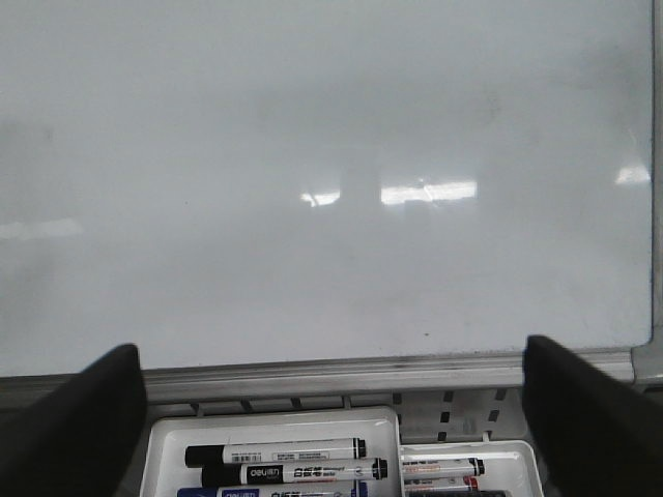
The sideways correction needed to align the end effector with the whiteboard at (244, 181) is 0.05 metres to the left.
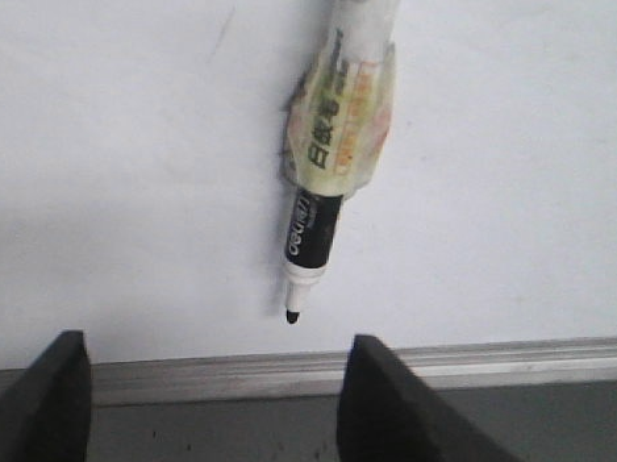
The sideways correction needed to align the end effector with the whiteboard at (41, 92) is 0.05 metres to the left.
